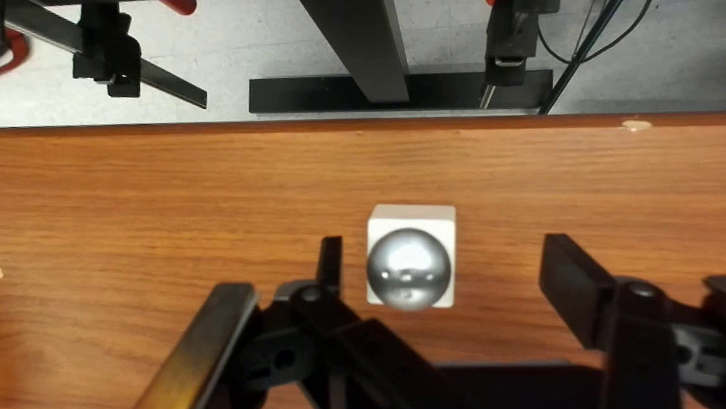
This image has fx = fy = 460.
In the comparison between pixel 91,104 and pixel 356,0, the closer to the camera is pixel 356,0.
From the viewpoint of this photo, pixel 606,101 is 36.0 inches away.
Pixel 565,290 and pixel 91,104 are 45.6 inches apart.
